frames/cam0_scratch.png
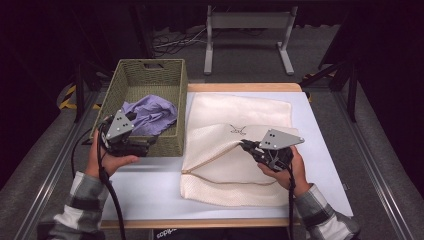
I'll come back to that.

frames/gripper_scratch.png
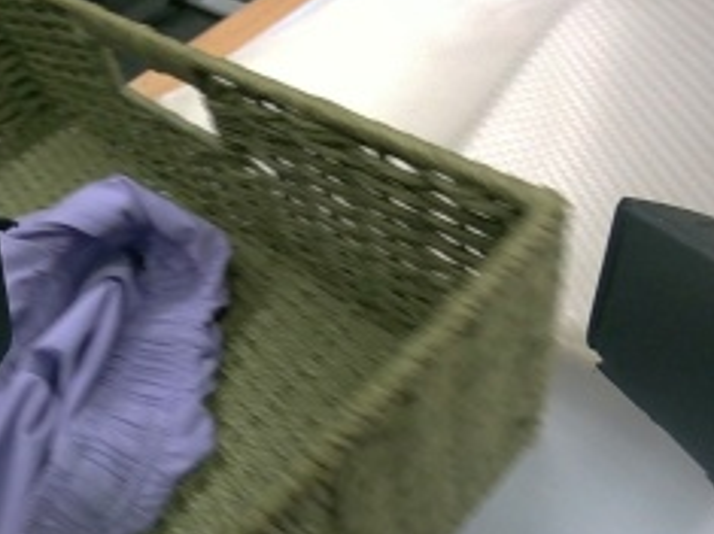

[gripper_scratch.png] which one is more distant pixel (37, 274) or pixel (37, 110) pixel (37, 110)
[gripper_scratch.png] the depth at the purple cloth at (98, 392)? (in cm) 24.4 centimetres
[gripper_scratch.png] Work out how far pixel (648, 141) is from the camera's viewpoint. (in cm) 24.0 centimetres
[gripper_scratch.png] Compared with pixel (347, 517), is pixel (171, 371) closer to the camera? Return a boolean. false
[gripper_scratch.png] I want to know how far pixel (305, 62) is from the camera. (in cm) 41.5 centimetres
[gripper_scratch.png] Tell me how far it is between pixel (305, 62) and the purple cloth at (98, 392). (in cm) 25.6 centimetres
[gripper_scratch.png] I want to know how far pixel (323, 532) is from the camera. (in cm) 14.8 centimetres
